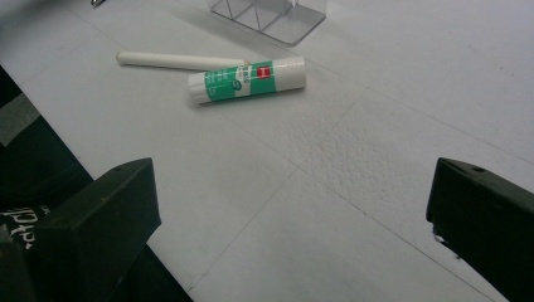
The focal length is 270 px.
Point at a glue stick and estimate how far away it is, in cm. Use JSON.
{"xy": [275, 76], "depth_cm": 21.7}
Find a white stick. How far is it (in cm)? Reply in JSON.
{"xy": [171, 61], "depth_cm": 26.6}
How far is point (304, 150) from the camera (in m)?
0.204
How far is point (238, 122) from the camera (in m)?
0.226
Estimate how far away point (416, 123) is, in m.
0.201
